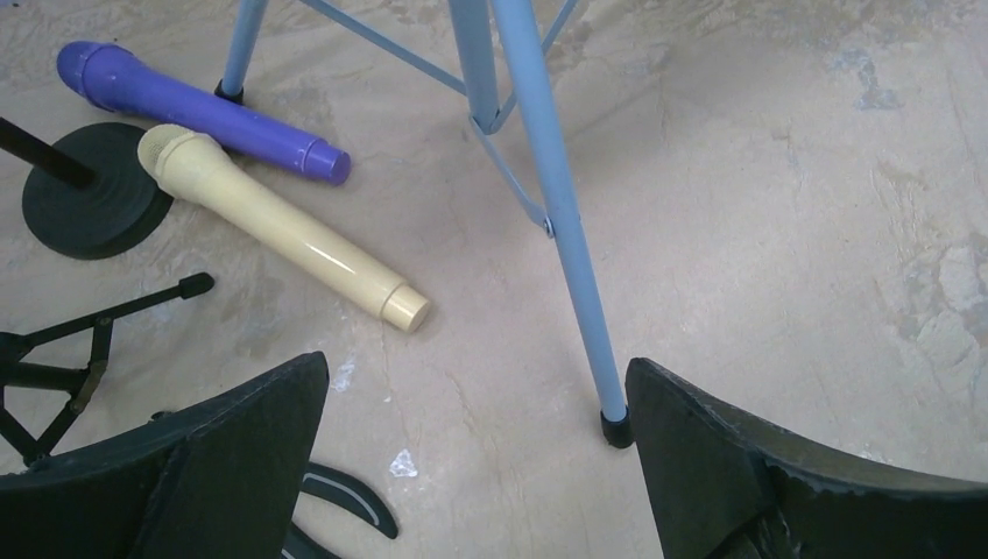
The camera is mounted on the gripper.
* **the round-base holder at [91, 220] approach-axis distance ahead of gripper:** 19.2 cm
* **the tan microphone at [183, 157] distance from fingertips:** 30.3 cm
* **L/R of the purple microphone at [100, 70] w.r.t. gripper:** left
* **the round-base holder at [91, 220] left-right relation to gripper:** left
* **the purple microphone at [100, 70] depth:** 36.6 cm
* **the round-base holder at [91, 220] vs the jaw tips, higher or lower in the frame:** higher
